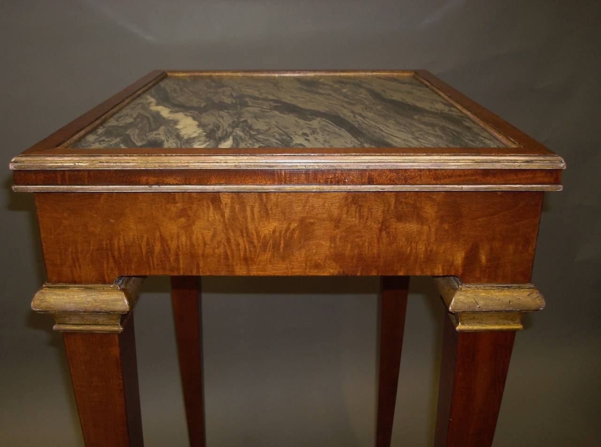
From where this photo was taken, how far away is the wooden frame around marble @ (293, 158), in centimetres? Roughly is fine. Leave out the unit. 75
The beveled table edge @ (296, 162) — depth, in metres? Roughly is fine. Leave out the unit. 0.75
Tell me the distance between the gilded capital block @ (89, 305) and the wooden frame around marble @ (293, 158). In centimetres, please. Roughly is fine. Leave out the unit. 19
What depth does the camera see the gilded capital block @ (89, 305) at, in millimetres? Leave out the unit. 772
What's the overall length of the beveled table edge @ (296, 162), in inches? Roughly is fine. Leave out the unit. 16
